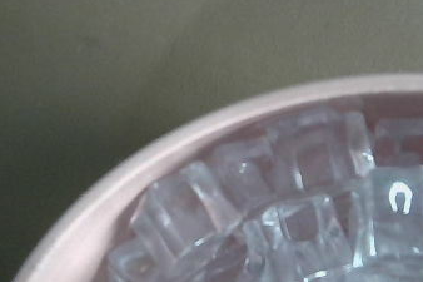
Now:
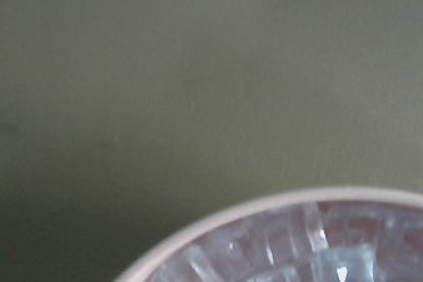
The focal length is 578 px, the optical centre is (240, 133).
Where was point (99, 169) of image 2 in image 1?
[82, 71]
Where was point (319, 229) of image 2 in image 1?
[365, 149]
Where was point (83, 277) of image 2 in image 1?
[60, 202]
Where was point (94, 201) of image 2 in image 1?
[75, 110]
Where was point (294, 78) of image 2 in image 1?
out of view
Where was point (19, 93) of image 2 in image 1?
out of view
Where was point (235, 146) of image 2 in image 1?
[254, 48]
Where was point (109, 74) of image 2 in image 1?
out of view
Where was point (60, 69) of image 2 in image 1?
out of view
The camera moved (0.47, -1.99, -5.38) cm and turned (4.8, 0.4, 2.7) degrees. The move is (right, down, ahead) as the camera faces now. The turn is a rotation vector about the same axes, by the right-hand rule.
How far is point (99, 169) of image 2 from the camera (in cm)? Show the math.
Match in image 1: (82, 71)
Lens distortion: small
Without the rotation = (82, 71) rotated by (-4.8, -0.4, -2.7) degrees = (77, 127)
Parallax in y = 127 - 169 = -42 px
Pixels from centre = 127 - 133 = -6 px
Depth = (focal length × move down - pixels from centre × move ahead) / parallax = (578 × (-1.99) - (-6) × (-5.38)) / (-42) = (-1150.22 - 32.28) / (-42) = -1182.5 / (-42) = 28.2 cm
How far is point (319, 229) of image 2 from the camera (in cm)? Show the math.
Match in image 1: (365, 149)
Lens distortion: small
Without the rotation = (365, 149) rotated by (-4.8, -0.4, -2.7) degrees = (363, 192)
Parallax in x = 363 - 319 = 44 px
Pixels from centre = 363 - 240 = 123 px
Depth = (focal length × move right - pixels from centre × move ahead) / parallax = (578 × 0.47 - 123 × (-5.38)) / 44 = (271.66 - (-661.74)) / 44 = 933.4 / 44 = 21.2 cm
